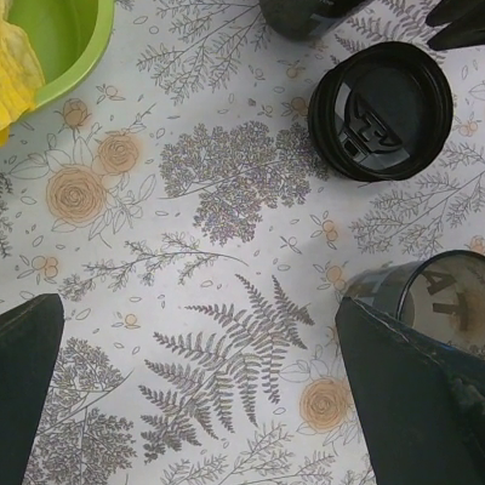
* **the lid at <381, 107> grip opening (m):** 0.10
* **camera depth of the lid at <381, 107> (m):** 0.33
